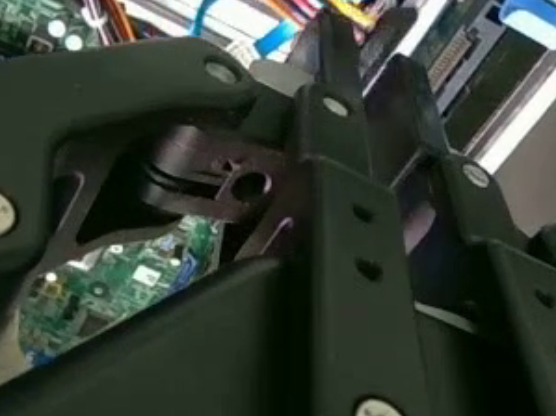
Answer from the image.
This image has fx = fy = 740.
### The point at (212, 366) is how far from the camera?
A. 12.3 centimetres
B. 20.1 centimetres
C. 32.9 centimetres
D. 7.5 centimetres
D

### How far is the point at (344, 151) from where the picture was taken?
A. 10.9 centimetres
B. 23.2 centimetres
A

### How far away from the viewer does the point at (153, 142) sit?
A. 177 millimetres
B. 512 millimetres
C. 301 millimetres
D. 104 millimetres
D

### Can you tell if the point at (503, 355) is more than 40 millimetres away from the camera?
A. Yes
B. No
A

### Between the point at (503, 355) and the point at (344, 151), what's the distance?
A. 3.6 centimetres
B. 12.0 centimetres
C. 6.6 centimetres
A

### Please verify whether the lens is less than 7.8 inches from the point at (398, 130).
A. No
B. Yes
B

